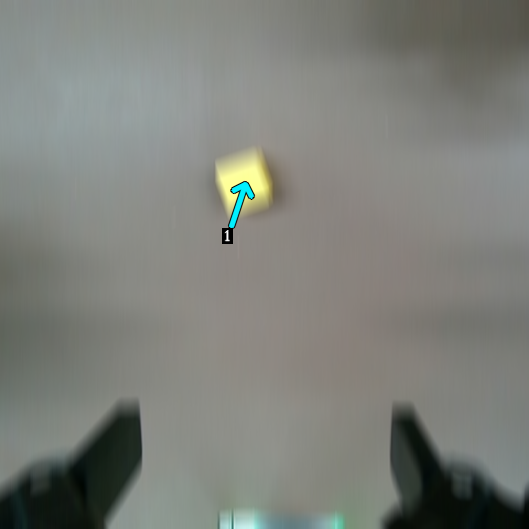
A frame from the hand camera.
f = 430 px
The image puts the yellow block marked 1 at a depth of 48.2 cm.
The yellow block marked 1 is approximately 5.6 cm in width.
